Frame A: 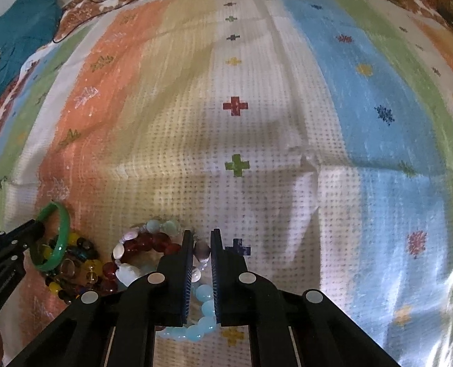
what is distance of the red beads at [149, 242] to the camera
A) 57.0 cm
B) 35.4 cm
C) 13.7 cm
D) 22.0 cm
C) 13.7 cm
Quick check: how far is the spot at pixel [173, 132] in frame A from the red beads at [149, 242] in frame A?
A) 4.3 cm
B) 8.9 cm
B) 8.9 cm
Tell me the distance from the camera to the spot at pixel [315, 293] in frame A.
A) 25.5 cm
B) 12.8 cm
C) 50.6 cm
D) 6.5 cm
D) 6.5 cm
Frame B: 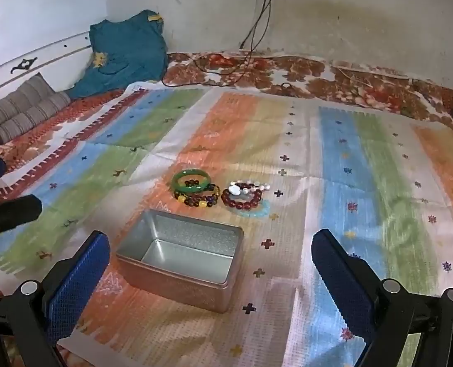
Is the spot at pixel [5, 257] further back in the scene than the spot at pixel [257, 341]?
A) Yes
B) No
A) Yes
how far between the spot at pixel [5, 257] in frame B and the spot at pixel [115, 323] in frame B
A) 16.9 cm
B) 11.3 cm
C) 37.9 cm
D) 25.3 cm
D) 25.3 cm
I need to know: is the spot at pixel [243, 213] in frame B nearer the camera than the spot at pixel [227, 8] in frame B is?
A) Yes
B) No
A) Yes
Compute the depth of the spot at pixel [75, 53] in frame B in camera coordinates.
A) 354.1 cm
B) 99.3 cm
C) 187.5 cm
B) 99.3 cm
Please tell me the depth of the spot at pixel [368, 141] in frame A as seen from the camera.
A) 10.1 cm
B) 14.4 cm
B) 14.4 cm
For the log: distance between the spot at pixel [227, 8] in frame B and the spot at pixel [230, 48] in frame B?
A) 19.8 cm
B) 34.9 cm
A) 19.8 cm
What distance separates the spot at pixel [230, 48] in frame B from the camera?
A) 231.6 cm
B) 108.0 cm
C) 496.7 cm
B) 108.0 cm
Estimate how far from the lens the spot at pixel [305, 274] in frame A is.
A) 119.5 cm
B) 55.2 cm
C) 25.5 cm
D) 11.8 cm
D) 11.8 cm
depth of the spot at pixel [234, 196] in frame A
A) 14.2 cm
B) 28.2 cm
A) 14.2 cm
